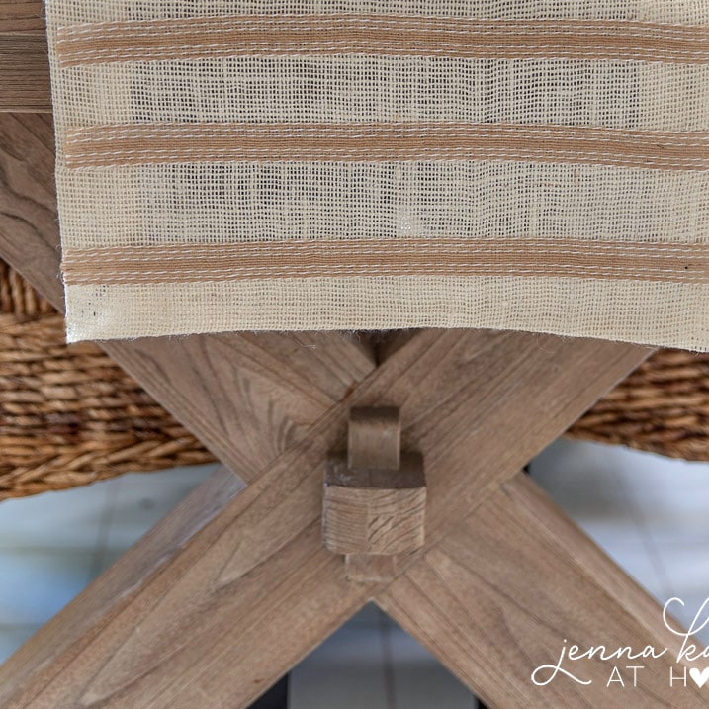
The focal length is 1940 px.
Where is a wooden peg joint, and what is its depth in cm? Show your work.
Location: (374, 495)
Opposite edges: (369, 579), (377, 408)
Apparent size = sqrt((377 - 369)^2 + (579 - 408)^2) = 171 px
True size ≈ 11.8 cm
Distance from the camera = focal length * true size / apparent size = 1940 * 11.8 / 171 = 133.9 cm
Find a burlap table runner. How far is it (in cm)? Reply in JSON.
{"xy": [380, 97], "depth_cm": 118.3}
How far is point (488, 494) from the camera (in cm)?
136.7
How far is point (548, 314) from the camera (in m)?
1.228
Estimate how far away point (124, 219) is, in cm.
119.5
